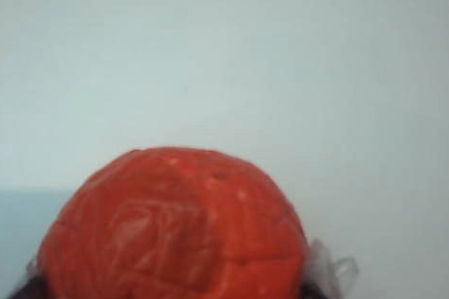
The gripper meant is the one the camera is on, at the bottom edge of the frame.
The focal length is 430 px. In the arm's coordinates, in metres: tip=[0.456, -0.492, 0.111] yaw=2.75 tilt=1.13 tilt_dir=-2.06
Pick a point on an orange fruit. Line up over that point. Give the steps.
Orange fruit: pixel (172, 250)
Where the gripper would land: (169, 296)
Error right in the image ≈ -0.002 m
Error up in the image ≈ 0.004 m
Image right, in the arm's axes = (cos(yaw), sin(yaw)) = (cos(2.75), sin(2.75)) = (-0.924, 0.382)
Image up, in the arm's axes = (-sin(yaw), cos(yaw)) = (-0.382, -0.924)
Move = error right × image right + error up × image up = -0.002 × (-0.924, 0.382) + 0.004 × (-0.382, -0.924) = (0.000, -0.004) m
New position = tip + move = (0.456, -0.492) + (0.000, -0.004) = (0.456, -0.496) m
Length of the move = √(0.000² + (-0.004)²) = 0.004 m
Lined up to begin with (within 0.02 m)? 0.004 < 0.02, so yes
